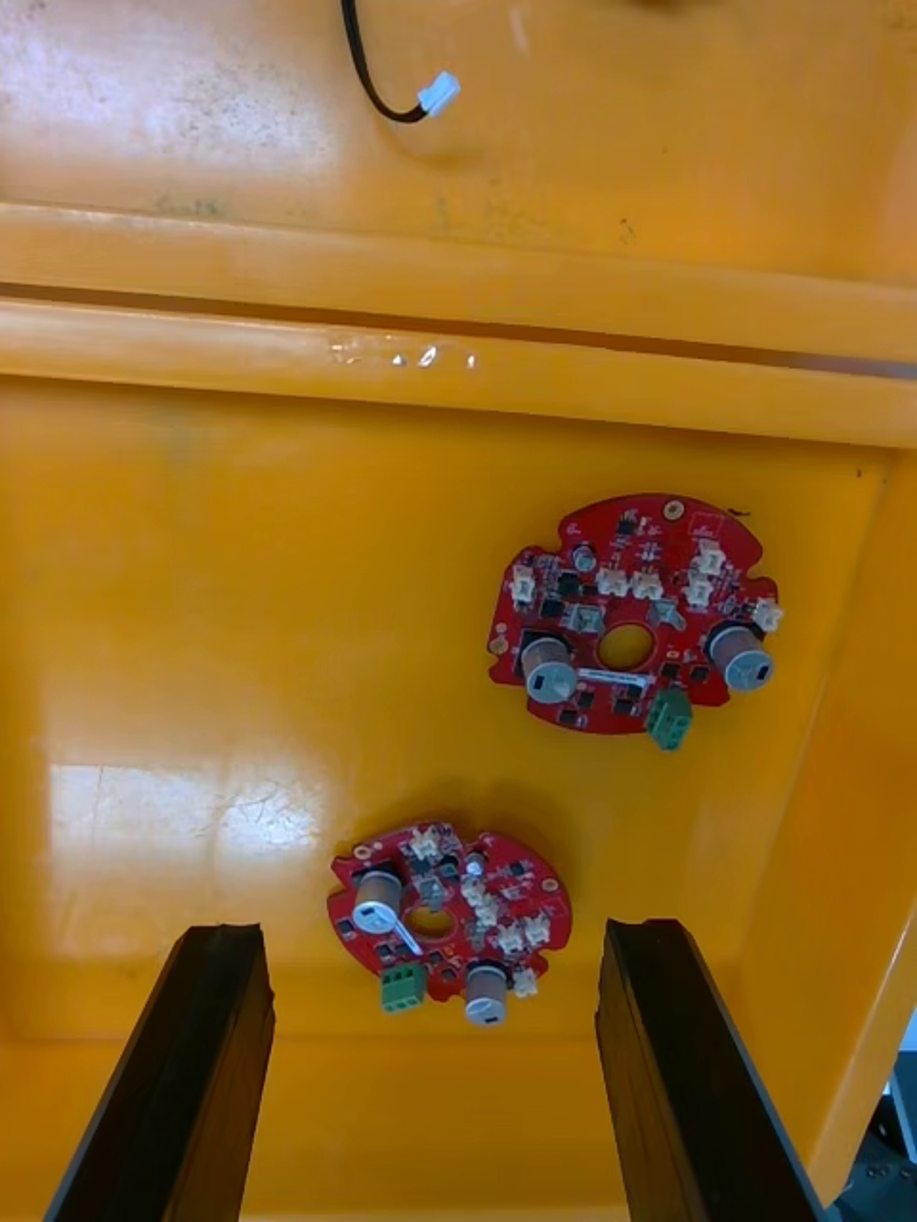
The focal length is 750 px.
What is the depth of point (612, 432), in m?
0.230
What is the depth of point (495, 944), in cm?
28.5
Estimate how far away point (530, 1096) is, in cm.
30.6
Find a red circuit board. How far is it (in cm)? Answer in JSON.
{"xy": [516, 884], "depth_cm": 27.5}
